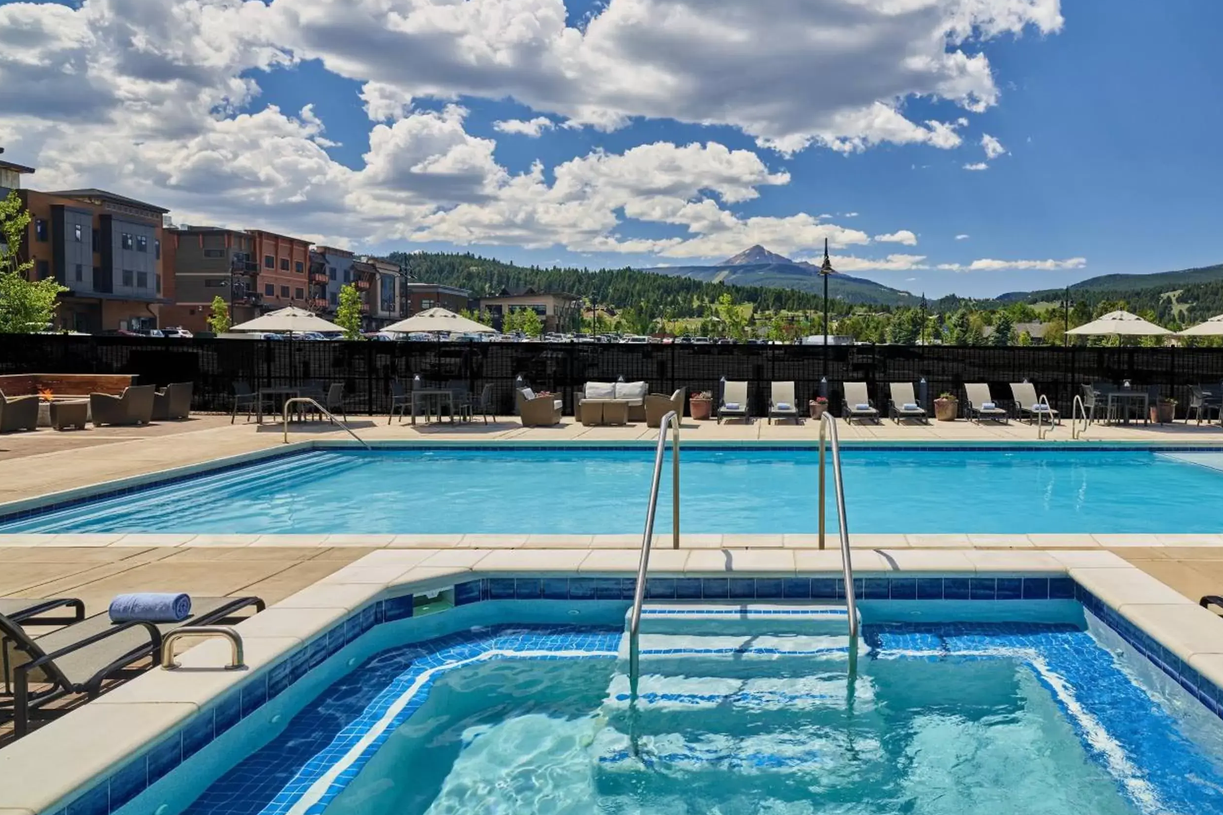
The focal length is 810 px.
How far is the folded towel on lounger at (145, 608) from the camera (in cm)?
379.9
